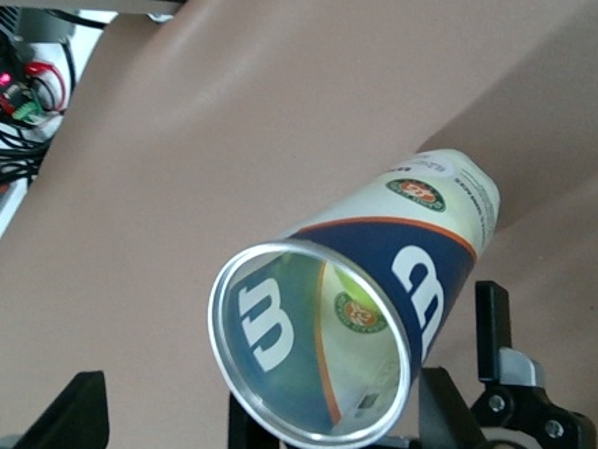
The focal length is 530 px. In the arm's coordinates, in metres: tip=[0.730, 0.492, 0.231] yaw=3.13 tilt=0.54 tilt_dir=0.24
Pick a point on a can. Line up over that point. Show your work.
Can: at (327, 314)
Where the gripper would land: (330, 315)
Error right in the picture: about -0.002 m
Error up in the picture: about 0.000 m
Picture right, in the arm's axes = (cos(yaw), sin(yaw)) = (cos(3.13), sin(3.13)) = (-1.000, 0.012)
Picture up, in the arm's axes = (-sin(yaw), cos(yaw)) = (-0.012, -1.000)
Move = error right * picture right + error up * picture up = -0.002 * (-1.000, 0.012) + 0.000 * (-0.012, -1.000) = (0.002, 0.000) m
Goal = tip + move = (0.730, 0.492) + (0.002, 0.000) = (0.732, 0.492) m
Distance to move = sqrt(0.002^2 + 0.000^2) = 0.002 m
Lined up before the move (within 0.02 m)? 0.002 < 0.02, so yes
